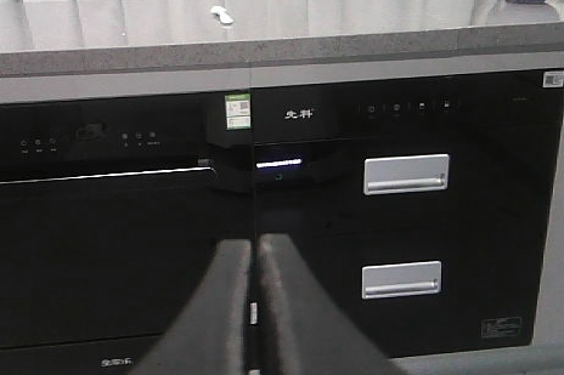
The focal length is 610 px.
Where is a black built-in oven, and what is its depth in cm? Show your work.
Position in the image: (407, 187)
Endpoints: (255, 223), (548, 209)
Size in pixels = sqrt((548 - 255)^2 + (223 - 209)^2) = 293 px
Physical size: about 58.0 cm
Depth = focal length * physical size / size in pixels = 610 * 58.0 / 293 = 120.8 cm
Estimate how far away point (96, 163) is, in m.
1.102
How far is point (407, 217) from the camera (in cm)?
120.4
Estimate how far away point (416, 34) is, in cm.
105.7
